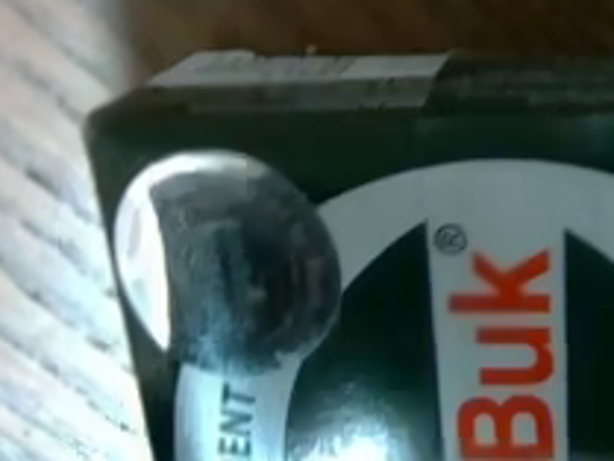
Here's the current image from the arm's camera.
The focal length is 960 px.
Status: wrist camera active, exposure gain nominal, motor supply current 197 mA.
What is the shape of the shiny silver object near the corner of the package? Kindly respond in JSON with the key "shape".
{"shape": "round"}

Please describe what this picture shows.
The picture shows a close-up of a dark green box with white and orange-red printing and a shiny, rounded silver object on its corner, lying on a wood-grained surface.

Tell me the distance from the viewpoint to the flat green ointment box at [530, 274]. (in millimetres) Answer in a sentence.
I'd estimate 67 millimetres.

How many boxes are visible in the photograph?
One box

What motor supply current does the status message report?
197 mA

